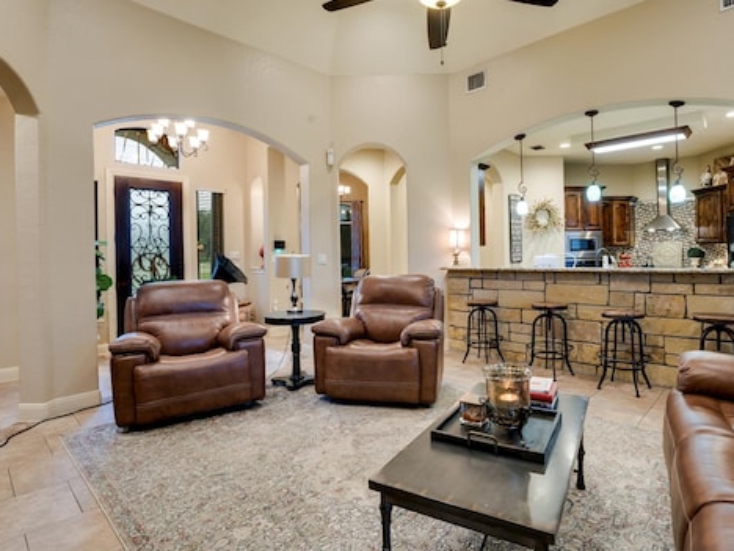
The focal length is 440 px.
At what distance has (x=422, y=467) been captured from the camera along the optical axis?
1.63 m

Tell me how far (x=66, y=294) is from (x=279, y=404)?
1940 mm

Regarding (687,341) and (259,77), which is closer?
(687,341)

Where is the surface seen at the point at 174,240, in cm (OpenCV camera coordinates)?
(-286, -53, 677)

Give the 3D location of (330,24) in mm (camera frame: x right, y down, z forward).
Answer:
(-416, -2935, 5047)

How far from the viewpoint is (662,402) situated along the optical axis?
3.44 meters

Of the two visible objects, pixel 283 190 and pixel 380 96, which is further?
pixel 283 190

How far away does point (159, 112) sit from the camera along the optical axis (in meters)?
4.20

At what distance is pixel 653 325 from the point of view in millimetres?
3942

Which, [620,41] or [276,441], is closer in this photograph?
[276,441]

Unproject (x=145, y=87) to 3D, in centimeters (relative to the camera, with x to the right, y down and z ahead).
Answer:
(-201, -173, 409)

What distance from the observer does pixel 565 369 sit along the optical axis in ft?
14.7

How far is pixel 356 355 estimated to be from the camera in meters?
3.56

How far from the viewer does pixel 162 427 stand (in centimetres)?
329

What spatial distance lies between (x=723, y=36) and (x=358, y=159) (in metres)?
5.58

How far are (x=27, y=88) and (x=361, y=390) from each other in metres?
3.38

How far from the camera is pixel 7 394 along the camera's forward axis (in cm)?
433

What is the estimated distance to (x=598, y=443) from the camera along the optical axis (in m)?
2.72

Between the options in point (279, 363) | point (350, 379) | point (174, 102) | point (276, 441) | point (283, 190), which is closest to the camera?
point (276, 441)

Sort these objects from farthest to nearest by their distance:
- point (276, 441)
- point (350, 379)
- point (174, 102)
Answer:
1. point (174, 102)
2. point (350, 379)
3. point (276, 441)

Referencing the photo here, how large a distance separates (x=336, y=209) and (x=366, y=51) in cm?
198

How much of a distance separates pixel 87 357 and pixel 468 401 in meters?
3.33

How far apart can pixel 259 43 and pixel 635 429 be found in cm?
512
